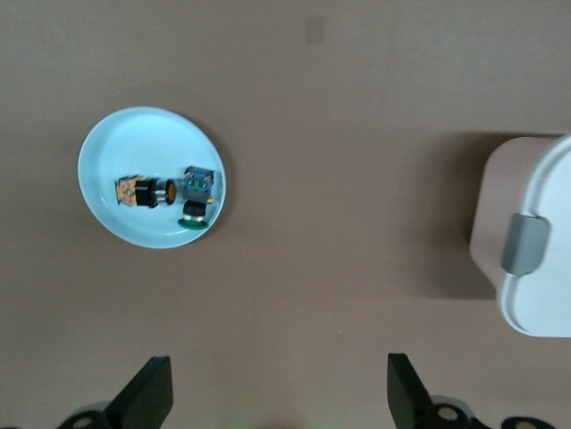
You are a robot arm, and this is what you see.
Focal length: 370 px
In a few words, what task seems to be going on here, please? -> Picking up small parts
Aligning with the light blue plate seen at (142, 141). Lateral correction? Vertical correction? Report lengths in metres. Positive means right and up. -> (-0.198, +0.140)
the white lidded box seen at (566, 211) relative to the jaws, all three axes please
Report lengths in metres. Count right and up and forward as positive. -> (+0.270, +0.057, +0.201)
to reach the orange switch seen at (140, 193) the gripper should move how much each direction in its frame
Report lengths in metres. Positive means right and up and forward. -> (-0.198, +0.074, +0.302)
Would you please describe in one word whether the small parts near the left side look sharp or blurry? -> Sharp
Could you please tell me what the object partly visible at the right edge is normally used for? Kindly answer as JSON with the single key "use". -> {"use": "storing things"}
